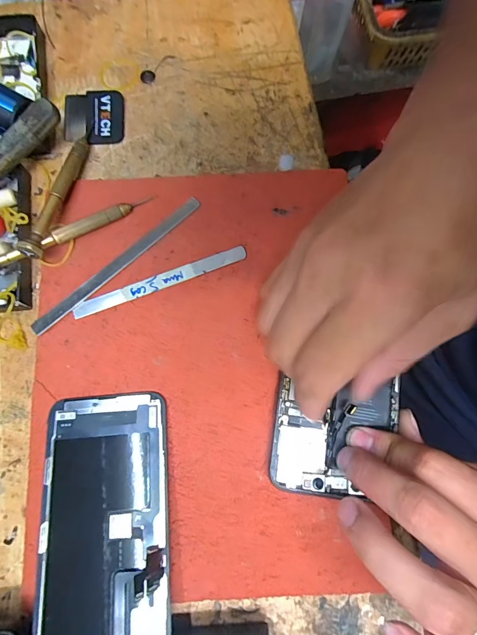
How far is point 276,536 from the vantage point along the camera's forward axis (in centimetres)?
19.8

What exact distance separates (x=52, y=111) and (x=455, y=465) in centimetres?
29.3

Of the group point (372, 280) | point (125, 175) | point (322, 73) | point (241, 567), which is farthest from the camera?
point (322, 73)

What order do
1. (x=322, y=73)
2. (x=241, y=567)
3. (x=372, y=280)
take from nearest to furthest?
(x=372, y=280) < (x=241, y=567) < (x=322, y=73)

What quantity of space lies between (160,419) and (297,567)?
0.111m

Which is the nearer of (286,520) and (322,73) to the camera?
(286,520)

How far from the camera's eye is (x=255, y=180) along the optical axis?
23.7 cm

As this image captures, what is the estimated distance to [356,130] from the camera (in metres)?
0.714

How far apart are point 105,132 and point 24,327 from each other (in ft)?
0.475

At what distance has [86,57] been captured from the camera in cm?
26.1

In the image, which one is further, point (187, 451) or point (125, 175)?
point (125, 175)

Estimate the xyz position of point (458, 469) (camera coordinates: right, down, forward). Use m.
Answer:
(0.101, 0.070, 0.162)

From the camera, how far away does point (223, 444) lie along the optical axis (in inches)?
8.16

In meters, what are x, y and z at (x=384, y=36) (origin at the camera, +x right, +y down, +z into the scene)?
(0.166, -0.319, 0.399)

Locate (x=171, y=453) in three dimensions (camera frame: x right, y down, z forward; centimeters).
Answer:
(-3.9, 8.0, 20.6)

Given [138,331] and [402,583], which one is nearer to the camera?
[402,583]

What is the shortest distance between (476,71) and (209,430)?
21.6 cm

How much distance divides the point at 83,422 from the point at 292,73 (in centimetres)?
28.0

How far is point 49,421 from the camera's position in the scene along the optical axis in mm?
206

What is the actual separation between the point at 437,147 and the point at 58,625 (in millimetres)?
283

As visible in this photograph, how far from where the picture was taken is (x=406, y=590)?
5.27 inches

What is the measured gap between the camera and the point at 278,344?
0.548 feet

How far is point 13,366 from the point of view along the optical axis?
21.8 centimetres
